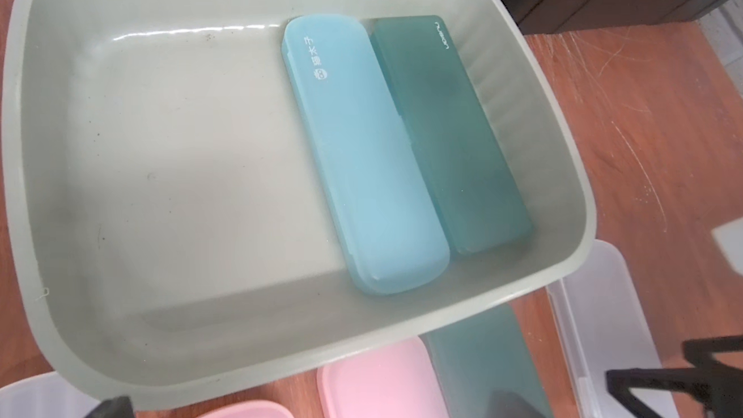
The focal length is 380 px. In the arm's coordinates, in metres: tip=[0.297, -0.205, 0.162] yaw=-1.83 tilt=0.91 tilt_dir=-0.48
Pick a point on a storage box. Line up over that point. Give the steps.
Storage box: at (191, 294)
Spot straight below the gripper: (265, 389)
Gap right in the picture ≈ -0.039 m
Gap up in the picture ≈ 0.046 m
Picture right, in the arm's axes = (cos(yaw), sin(yaw)) = (cos(-1.83), sin(-1.83)) = (-0.256, -0.967)
Picture up, in the arm's axes = (-sin(yaw), cos(yaw)) = (0.967, -0.256)
Move = gap right * picture right + gap up * picture up = -0.039 * (-0.256, -0.967) + 0.046 * (0.967, -0.256) = (0.054, 0.026) m
New position = tip + move = (0.297, -0.205) + (0.054, 0.026) = (0.351, -0.179) m
Distance to move = sqrt(0.054^2 + 0.026^2) = 0.060 m
Already lined up (within 0.02 m)? 0.060 >= 0.02, so no
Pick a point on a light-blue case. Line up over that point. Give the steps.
Light-blue case: at (391, 235)
Spot straight below the gripper: (265, 389)
Gap right in the picture ≈ 0.090 m
Gap up in the picture ≈ 0.086 m
Picture right, in the arm's axes = (cos(yaw), sin(yaw)) = (cos(-1.83), sin(-1.83)) = (-0.256, -0.967)
Picture up, in the arm's axes = (-sin(yaw), cos(yaw)) = (0.967, -0.256)
Move = gap right * picture right + gap up * picture up = 0.090 * (-0.256, -0.967) + 0.086 * (0.967, -0.256) = (0.060, -0.109) m
New position = tip + move = (0.297, -0.205) + (0.060, -0.109) = (0.357, -0.314) m
Distance to move = sqrt(0.060^2 + (-0.109)^2) = 0.124 m
Already lined up (within 0.02 m)? 0.124 >= 0.02, so no
